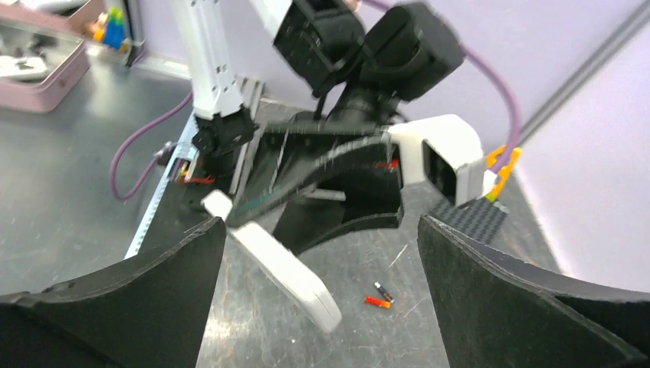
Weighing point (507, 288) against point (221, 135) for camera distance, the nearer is point (507, 288).
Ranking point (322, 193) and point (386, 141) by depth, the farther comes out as point (322, 193).
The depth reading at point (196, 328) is 4.6 inches.
